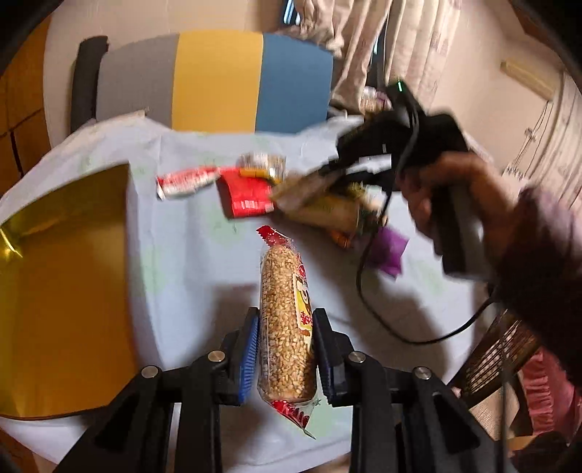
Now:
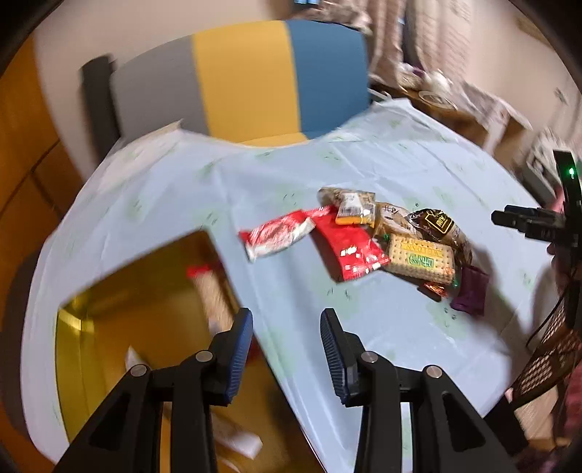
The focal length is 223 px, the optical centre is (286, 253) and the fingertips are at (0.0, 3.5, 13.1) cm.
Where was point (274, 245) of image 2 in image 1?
[181, 187]
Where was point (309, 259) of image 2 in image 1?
[209, 201]
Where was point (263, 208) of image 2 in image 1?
[184, 166]
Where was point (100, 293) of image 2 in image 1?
[37, 217]
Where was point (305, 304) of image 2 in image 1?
[192, 234]
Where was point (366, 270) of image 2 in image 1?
[258, 211]
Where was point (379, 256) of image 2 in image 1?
[274, 201]
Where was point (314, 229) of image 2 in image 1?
[220, 178]
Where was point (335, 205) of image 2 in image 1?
[246, 165]
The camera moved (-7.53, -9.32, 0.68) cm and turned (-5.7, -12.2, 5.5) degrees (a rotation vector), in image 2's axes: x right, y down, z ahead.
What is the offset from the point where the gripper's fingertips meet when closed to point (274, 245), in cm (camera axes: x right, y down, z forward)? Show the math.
Match in image 1: (181, 187)
Lens distortion: too large to triangulate
Depth: about 27.0 cm
Right of the camera = (x - centre x) * depth / focal length = (274 - 286) * 27.0 / 223 = -1.5 cm
Down from the camera = (y - centre y) * depth / focal length = (245 - 253) * 27.0 / 223 = -1.0 cm
From the fingertips = (right, down, depth) - fingertips = (-1.5, -1.0, 27.0) - (0.0, 3.5, 13.1) = (-1.5, -4.5, 13.9) cm
If I closed now, would that point be between the fingertips? no
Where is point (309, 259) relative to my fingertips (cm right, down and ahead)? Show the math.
Match in image 1: (209, 201)
Lens distortion: small
With the camera's turn undone = (209, 201) rotated by (5.7, 12.2, -5.5) degrees = (252, 186)
Shift in y = 186 - 259 = -73 px
Pixels from centre = 186 - 253 = -67 px
Depth = (focal length * move down - pixels from centre * move ahead) / shift = (223 * (-9.32) - (-67) * 0.68) / (-73) = (-2078.36 - (-45.56)) / (-73) = -2032.8 / (-73) = 27.8 cm
Right of the camera = (x - centre x) * depth / focal length = (309 - 286) * 27.8 / 223 = 2.9 cm
Down from the camera = (y - centre y) * depth / focal length = (259 - 253) * 27.8 / 223 = 0.7 cm
From the fingertips = (right, down, depth) - fingertips = (2.9, 0.7, 27.8) - (0.0, 3.5, 13.1) = (2.9, -2.8, 14.7) cm
If I closed now, would that point be between the fingertips? no
